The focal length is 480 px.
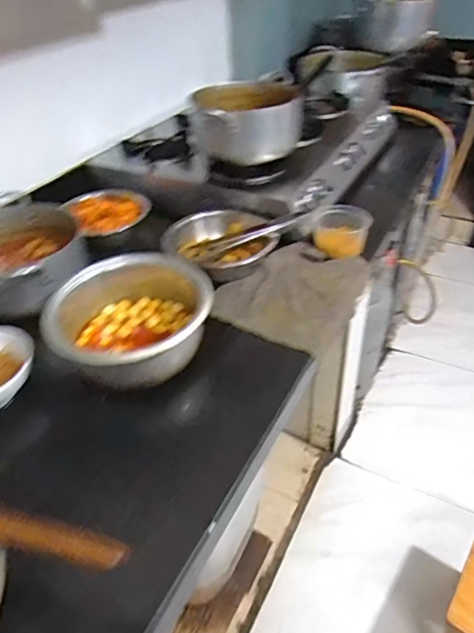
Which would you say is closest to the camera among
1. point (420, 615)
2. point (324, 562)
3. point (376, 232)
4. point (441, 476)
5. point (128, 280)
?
point (128, 280)

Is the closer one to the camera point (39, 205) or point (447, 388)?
point (39, 205)

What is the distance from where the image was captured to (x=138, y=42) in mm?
1461

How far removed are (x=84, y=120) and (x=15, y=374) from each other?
3.327 feet

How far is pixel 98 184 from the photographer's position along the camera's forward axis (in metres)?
1.256

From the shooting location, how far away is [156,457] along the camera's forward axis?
3.184ft

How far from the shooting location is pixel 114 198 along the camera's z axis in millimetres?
1216

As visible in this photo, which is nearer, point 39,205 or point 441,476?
point 39,205

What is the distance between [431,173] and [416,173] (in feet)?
0.242

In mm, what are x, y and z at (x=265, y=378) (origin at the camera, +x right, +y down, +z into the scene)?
(58, 128, 985)

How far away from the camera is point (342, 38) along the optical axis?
2.060m

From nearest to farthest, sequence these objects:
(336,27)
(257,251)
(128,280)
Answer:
(128,280) < (257,251) < (336,27)

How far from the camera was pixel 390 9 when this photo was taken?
5.897 feet

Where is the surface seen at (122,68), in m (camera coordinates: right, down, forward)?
(-0.357, -0.772, 1.489)

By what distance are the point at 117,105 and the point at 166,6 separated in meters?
0.322

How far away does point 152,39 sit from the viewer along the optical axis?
1.477 m

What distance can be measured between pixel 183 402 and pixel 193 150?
0.708 m

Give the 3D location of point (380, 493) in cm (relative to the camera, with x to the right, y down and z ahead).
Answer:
(44.2, 54.7, 147.7)

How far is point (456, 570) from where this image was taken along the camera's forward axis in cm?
128.9

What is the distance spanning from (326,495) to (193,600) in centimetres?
50.0

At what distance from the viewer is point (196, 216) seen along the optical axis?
110.9 centimetres

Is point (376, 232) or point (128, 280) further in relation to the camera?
point (376, 232)

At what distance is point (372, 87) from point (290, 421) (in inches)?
46.09
